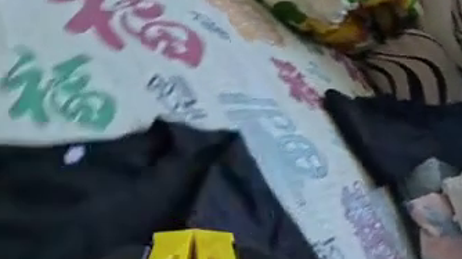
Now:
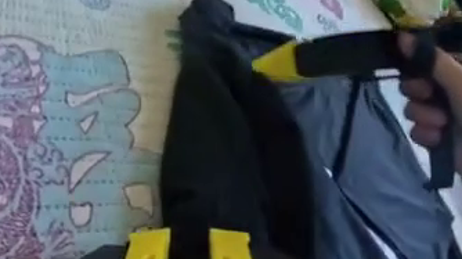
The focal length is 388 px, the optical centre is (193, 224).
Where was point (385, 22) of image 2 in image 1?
[283, 35]
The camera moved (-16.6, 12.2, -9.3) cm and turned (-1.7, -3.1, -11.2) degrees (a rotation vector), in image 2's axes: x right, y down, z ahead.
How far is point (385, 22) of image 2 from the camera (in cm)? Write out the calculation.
Same point in image 1: (283, 35)
Lens distortion: too large to triangulate
Estimated depth: about 77.3 cm
